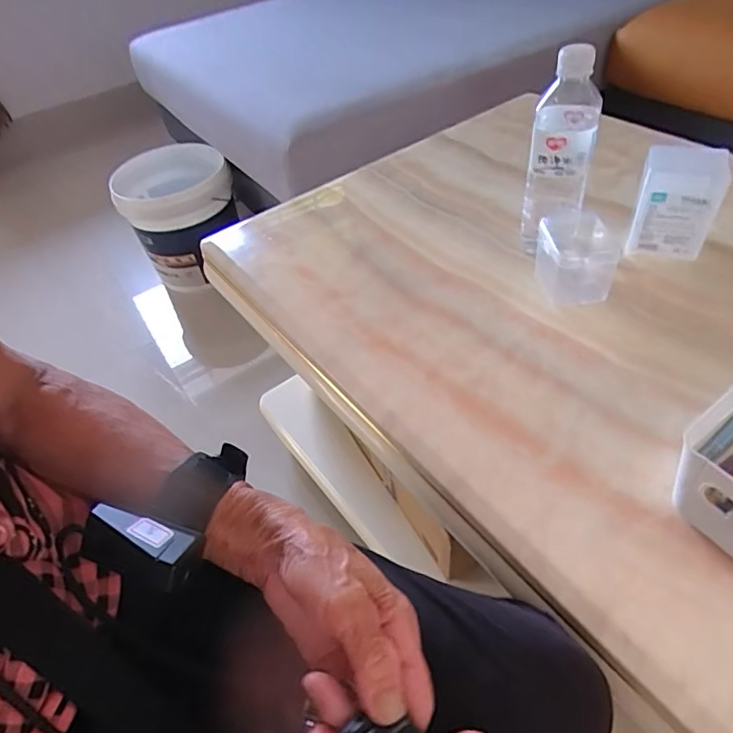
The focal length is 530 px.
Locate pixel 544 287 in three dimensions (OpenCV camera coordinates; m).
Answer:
(0.195, -0.087, 0.586)

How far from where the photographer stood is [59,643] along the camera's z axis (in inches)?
11.55

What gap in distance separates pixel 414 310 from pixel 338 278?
109 mm

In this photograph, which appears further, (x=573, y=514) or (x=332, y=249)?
(x=332, y=249)

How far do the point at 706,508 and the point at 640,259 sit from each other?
0.330m

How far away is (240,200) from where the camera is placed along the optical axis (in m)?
1.383

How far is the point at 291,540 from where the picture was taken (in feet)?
0.996

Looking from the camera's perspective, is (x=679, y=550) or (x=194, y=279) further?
(x=194, y=279)

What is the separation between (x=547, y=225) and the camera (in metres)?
0.590

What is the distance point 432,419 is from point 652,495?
0.600ft

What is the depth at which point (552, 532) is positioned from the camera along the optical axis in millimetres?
399

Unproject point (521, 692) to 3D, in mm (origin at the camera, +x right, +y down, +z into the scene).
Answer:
(90, 188, 308)

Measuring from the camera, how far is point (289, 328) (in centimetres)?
59.3

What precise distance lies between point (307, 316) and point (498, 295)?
0.702 feet

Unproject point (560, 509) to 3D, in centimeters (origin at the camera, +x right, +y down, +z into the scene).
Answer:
(15.0, 11.0, 41.2)

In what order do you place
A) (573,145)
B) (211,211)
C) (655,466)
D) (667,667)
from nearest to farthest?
(667,667)
(655,466)
(573,145)
(211,211)

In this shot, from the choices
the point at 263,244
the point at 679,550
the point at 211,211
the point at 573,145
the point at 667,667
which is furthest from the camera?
the point at 211,211

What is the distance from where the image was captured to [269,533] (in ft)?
1.032

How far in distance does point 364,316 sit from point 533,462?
9.56 inches

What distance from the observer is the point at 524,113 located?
881 millimetres

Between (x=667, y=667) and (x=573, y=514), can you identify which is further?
(x=573, y=514)

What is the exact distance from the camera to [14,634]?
28.1cm

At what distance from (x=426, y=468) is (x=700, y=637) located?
0.713ft
